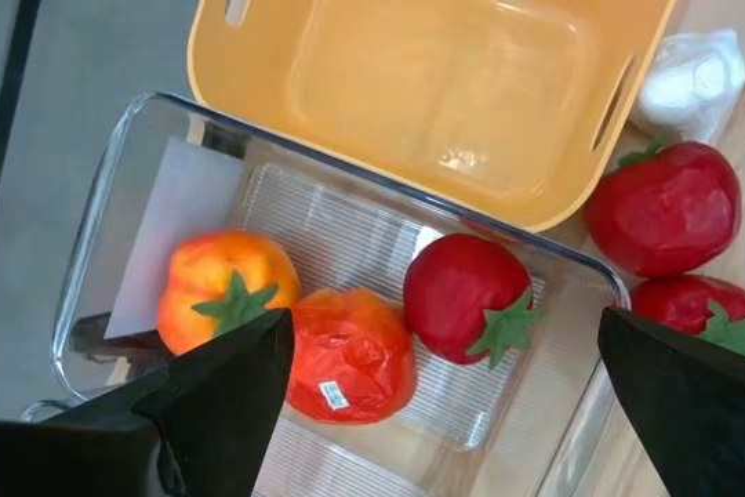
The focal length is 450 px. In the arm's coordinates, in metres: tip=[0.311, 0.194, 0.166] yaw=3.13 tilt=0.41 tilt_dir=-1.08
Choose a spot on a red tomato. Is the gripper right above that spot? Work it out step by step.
Red tomato: pixel (468, 298)
Spot straight below the gripper: (472, 295)
Gap right in the picture ≈ -0.002 m
Gap up in the picture ≈ -0.001 m
Picture right, in the arm's axes = (cos(yaw), sin(yaw)) = (cos(3.13), sin(3.13)) = (-1.000, 0.012)
Picture up, in the arm's axes = (-sin(yaw), cos(yaw)) = (-0.012, -1.000)
Move = gap right × picture right + gap up × picture up = -0.002 × (-1.000, 0.012) + (-0.001) × (-0.012, -1.000) = (0.002, 0.001) m
Target = tip + move = (0.311, 0.194) + (0.002, 0.001) = (0.313, 0.195) m
Distance to move = √(0.002² + 0.001²) = 0.002 m
Lined up (within 0.02 m)? 0.002 < 0.02, so yes
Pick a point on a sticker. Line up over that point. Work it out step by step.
Sticker: pixel (334, 395)
Spot straight below the gripper: (472, 295)
Gap right in the picture ≈ -0.069 m
Gap up in the picture ≈ -0.052 m
Picture right, in the arm's axes = (cos(yaw), sin(yaw)) = (cos(3.13), sin(3.13)) = (-1.000, 0.012)
Picture up, in the arm's axes = (-sin(yaw), cos(yaw)) = (-0.012, -1.000)
Move = gap right × picture right + gap up × picture up = -0.069 × (-1.000, 0.012) + (-0.052) × (-0.012, -1.000) = (0.070, 0.051) m
Target = tip + move = (0.311, 0.194) + (0.070, 0.051) = (0.381, 0.245) m
Distance to move = √(0.070² + 0.051²) = 0.087 m
Lined up to begin with (within 0.02 m)? 0.087 ≥ 0.02, so no
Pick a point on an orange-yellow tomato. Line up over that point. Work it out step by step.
Orange-yellow tomato: pixel (214, 282)
Spot straight below the gripper: (472, 295)
Gap right in the picture ≈ -0.131 m
Gap up in the picture ≈ 0.005 m
Picture right, in the arm's axes = (cos(yaw), sin(yaw)) = (cos(3.13), sin(3.13)) = (-1.000, 0.012)
Picture up, in the arm's axes = (-sin(yaw), cos(yaw)) = (-0.012, -1.000)
Move = gap right × picture right + gap up × picture up = -0.131 × (-1.000, 0.012) + 0.005 × (-0.012, -1.000) = (0.131, -0.007) m
Target = tip + move = (0.311, 0.194) + (0.131, -0.007) = (0.442, 0.187) m
Distance to move = √(0.131² + (-0.007)²) = 0.131 m
Lined up to begin with (within 0.02 m)? 0.131 ≥ 0.02, so no
